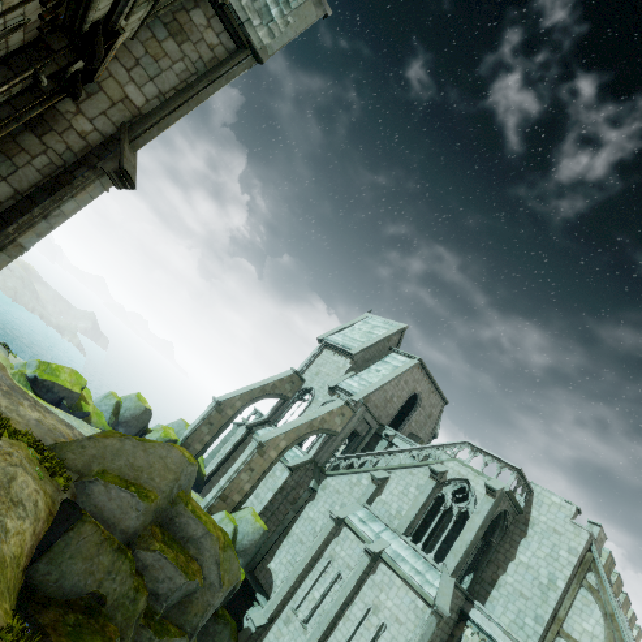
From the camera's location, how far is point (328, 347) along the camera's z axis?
124 feet

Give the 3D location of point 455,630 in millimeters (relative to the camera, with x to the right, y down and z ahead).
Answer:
(6768, 15462, 21635)

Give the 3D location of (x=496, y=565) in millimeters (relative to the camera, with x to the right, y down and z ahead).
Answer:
(9434, 13012, 22783)

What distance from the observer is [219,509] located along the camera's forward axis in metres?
26.1

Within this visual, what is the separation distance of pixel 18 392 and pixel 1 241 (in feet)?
47.0

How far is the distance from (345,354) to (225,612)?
19.5m

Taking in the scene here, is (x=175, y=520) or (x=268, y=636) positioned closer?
(x=175, y=520)

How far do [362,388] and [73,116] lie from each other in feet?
84.8

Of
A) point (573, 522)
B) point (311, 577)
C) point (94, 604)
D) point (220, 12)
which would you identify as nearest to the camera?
point (220, 12)

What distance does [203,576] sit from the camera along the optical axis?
60.5ft

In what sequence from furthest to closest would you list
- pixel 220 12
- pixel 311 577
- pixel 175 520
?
1. pixel 311 577
2. pixel 175 520
3. pixel 220 12

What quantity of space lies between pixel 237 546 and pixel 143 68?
78.3 feet

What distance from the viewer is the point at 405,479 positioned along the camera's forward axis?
2602 cm

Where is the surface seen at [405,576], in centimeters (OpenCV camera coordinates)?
(423, 1254, 2124)

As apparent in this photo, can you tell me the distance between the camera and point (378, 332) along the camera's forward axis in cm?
3736

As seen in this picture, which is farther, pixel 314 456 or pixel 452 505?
pixel 314 456

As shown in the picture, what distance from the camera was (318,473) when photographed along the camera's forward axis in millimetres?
29508

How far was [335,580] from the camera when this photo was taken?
2334 cm

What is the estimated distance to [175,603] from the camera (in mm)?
17170

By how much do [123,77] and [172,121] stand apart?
1.57 meters

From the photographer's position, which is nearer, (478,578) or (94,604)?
(94,604)

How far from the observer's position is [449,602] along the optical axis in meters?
20.0

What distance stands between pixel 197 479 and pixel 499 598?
69.9 feet
